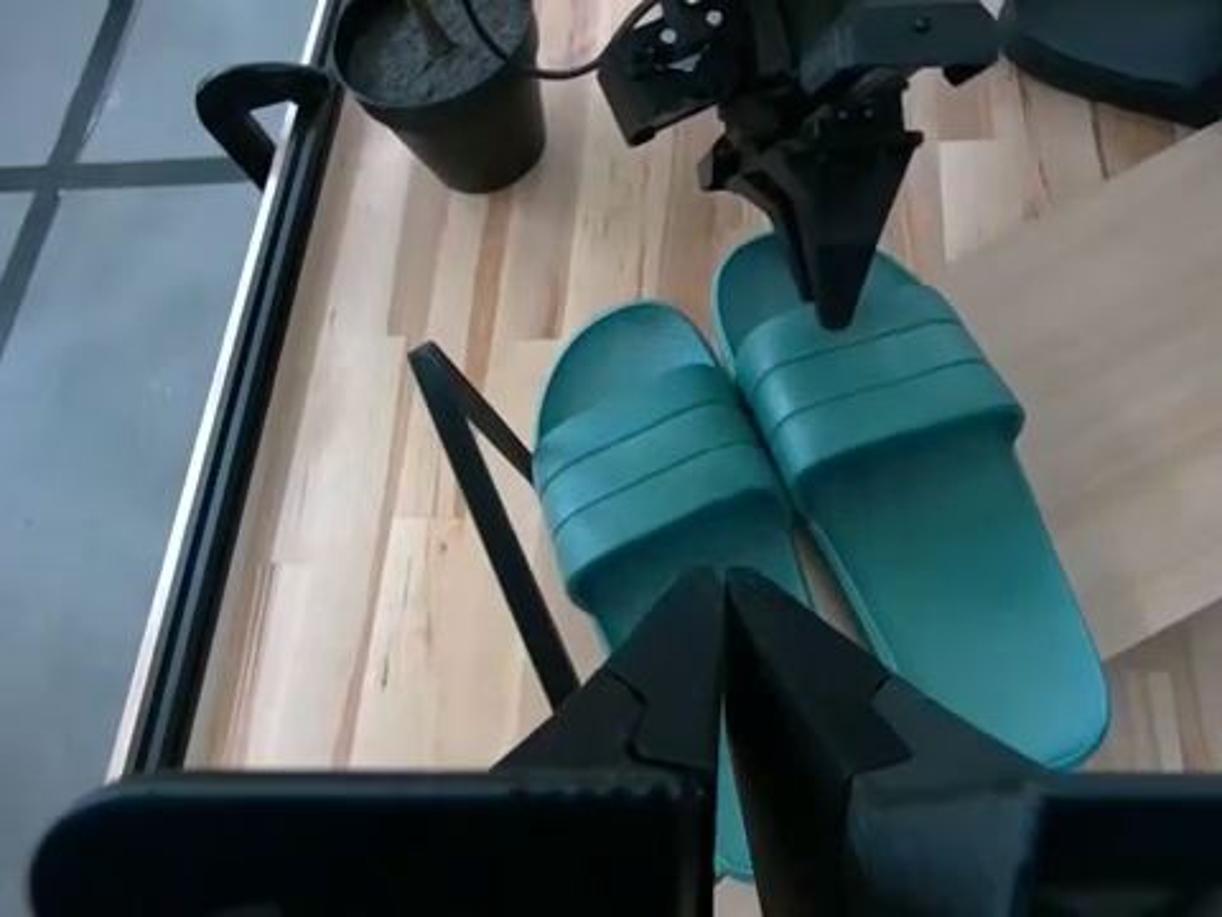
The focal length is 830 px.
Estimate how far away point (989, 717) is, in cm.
31.4
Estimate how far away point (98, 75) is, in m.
2.008
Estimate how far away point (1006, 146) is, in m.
0.489
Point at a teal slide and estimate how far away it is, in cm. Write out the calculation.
Position in the image: (882, 398)
Edge pixels: (824, 548), (1015, 452)
Span in pixels = √((1015 - 824)² + (548 - 452)²) = 214 px
Real span ≈ 9.0 cm
Distance = focal length · real span / span in pixels = 830 · 9.0 / 214 = 34.9 cm
